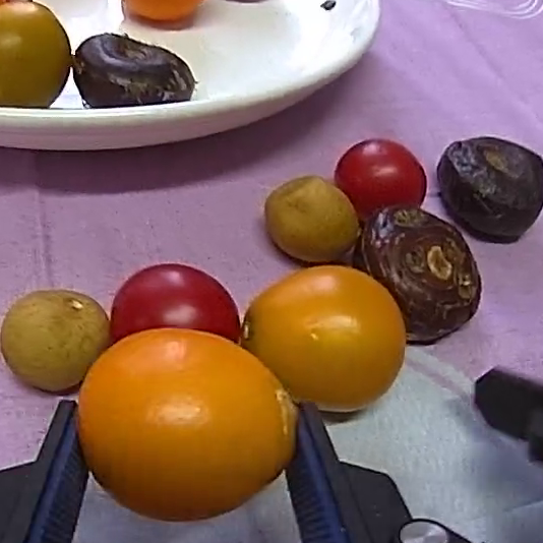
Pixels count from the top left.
The orange fruit at (184, 420): how wide?
A: 0.7 in
B: 1.4 in
Answer:
B: 1.4 in
Tell me the distance from the viewpoint to the white plate at (263, 53).
A: 10.1 in
B: 6.6 in
Answer:
A: 10.1 in
camera to the orange fruit at (184, 420) distance pls
A: 1.0 in
B: 3.9 in
C: 0.5 in
D: 2.0 in
Answer:
B: 3.9 in
Find the distance between the red tomato at (179, 296) and the orange fruit at (184, 420).
A: 0.6 in
B: 2.2 in
C: 1.1 in
D: 4.2 in
Answer:
B: 2.2 in
